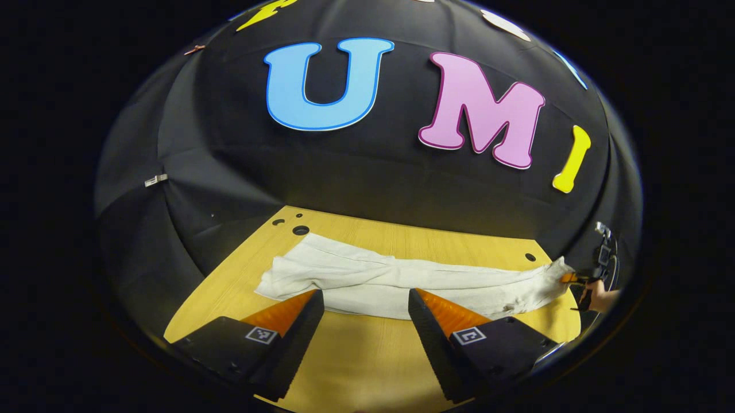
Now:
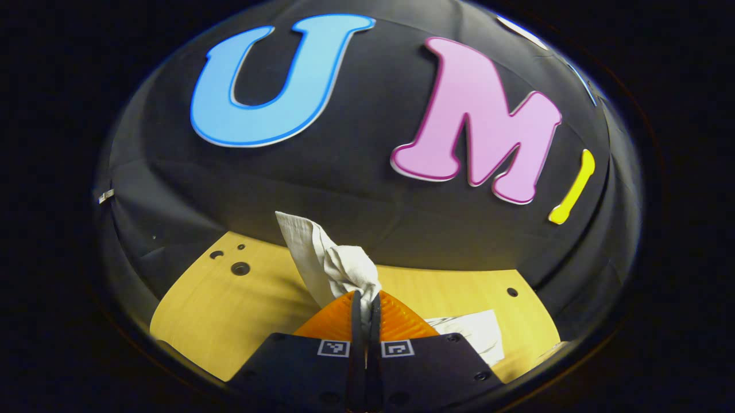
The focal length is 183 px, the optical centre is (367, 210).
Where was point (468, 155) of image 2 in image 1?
[470, 131]
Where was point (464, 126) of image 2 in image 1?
[463, 112]
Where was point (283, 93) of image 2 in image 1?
[345, 96]
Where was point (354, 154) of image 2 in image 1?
[393, 133]
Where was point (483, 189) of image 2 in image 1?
[486, 155]
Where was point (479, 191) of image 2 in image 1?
[483, 157]
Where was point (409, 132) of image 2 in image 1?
[428, 118]
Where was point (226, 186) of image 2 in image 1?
[294, 161]
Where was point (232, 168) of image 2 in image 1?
[301, 147]
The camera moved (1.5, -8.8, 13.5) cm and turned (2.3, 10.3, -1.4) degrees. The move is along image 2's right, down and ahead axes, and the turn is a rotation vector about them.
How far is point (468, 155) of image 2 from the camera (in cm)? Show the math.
Match in image 1: (470, 131)
Lens distortion: too large to triangulate
Depth by eye ~ 25.3 cm
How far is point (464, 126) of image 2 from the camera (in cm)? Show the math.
Match in image 1: (463, 112)
Lens distortion: too large to triangulate
Depth by eye ~ 22.3 cm
